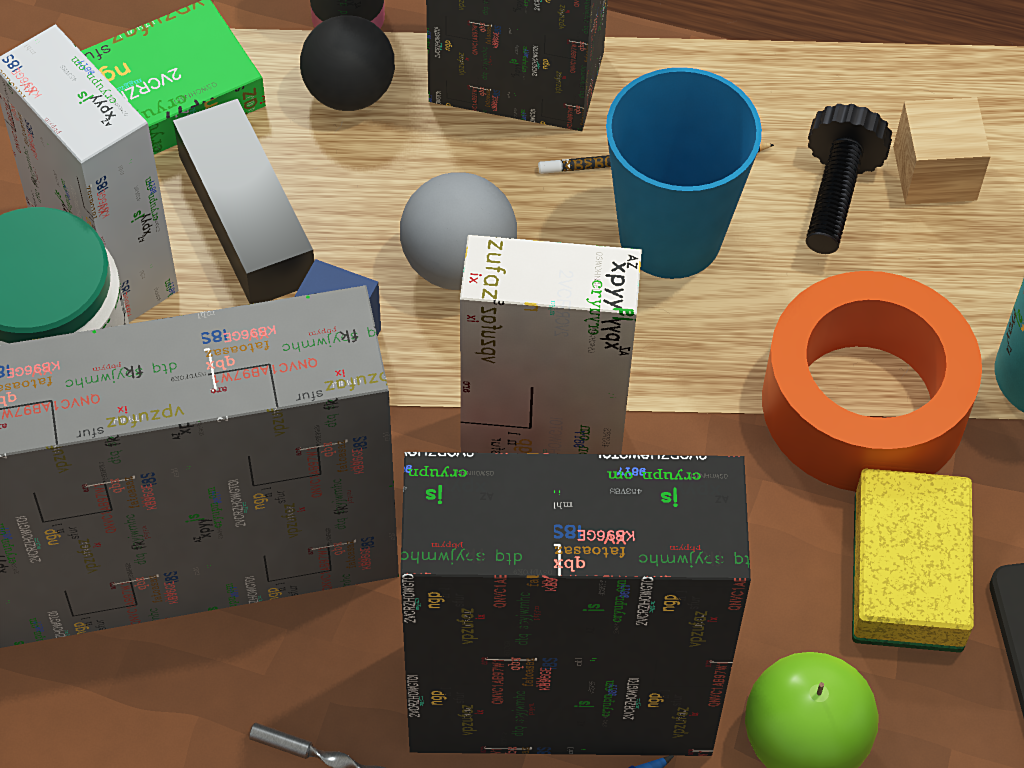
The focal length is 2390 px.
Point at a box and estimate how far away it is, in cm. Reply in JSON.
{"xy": [571, 601], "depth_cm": 107.5}
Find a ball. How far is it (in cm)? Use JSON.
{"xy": [450, 222], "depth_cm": 132.1}
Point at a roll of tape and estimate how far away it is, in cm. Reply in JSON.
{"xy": [886, 327], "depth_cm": 133.7}
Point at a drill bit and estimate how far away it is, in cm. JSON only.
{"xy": [301, 747], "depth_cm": 121.5}
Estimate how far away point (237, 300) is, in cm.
136.7
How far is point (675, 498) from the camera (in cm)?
107.7
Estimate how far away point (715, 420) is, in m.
1.331
